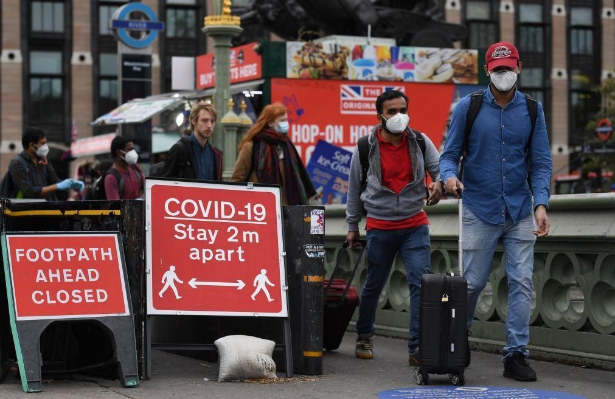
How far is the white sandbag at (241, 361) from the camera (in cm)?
1314.1
